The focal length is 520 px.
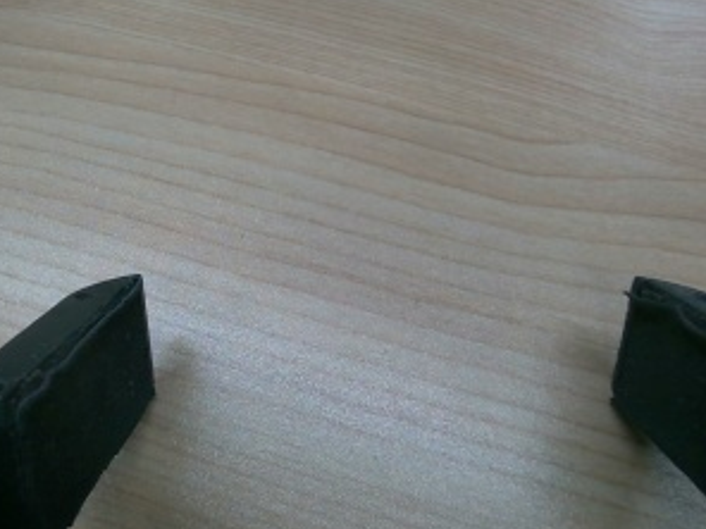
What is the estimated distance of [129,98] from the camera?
130 millimetres

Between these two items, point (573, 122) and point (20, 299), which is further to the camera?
point (573, 122)

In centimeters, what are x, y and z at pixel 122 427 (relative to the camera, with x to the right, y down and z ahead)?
(-3.4, 2.4, 7.6)

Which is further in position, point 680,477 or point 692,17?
point 692,17

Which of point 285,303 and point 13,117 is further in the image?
point 13,117

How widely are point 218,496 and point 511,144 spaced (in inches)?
3.94

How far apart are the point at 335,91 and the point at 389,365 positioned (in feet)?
0.237

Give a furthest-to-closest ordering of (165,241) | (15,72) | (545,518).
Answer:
(15,72) → (165,241) → (545,518)

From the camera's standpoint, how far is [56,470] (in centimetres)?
6.0

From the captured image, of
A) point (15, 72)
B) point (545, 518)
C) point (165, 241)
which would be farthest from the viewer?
point (15, 72)

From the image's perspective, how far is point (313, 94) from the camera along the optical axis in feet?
0.433

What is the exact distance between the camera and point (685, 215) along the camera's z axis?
4.66 inches

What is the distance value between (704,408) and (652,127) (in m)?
0.085

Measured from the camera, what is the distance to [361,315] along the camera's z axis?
0.106 metres

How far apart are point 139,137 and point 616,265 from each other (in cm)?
11.4

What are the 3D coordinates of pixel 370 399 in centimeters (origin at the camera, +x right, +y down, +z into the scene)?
(0.3, 2.6, 9.9)

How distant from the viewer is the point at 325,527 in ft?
0.292

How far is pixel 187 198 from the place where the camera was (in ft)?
0.385

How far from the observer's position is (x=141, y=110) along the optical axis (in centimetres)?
12.9

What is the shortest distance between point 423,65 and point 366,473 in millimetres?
101

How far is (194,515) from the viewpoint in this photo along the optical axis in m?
0.089

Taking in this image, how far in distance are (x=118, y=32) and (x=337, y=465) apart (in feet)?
0.420

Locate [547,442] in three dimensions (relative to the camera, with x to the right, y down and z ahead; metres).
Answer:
(0.036, 0.033, 0.096)
